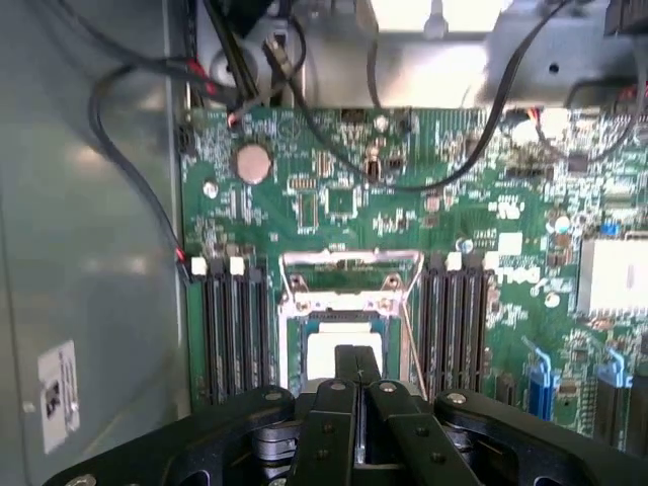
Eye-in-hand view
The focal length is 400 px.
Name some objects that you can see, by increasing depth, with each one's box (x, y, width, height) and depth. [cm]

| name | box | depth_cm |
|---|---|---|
| black cable | [87, 65, 97, 196] | 13.6 |
| black cable | [44, 0, 192, 107] | 15.4 |
| black cable | [228, 16, 79, 106] | 19.1 |
| black memory slot | [250, 259, 20, 127] | 21.0 |
| black cable | [204, 0, 54, 101] | 22.1 |
| blue connector | [522, 337, 37, 84] | 22.1 |
| blue connector | [597, 347, 36, 42] | 22.3 |
| green circuit board | [182, 108, 466, 327] | 22.4 |
| black memory slot | [214, 270, 23, 127] | 22.4 |
| black memory slot | [429, 269, 18, 130] | 22.5 |
| black cable | [367, 37, 16, 71] | 22.7 |
| black memory slot | [232, 275, 22, 116] | 22.8 |
| black memory slot | [418, 269, 15, 121] | 22.9 |
| black memory slot | [201, 277, 20, 127] | 22.9 |
| black memory slot | [444, 270, 21, 118] | 23.1 |
| black memory slot | [593, 379, 35, 70] | 23.3 |

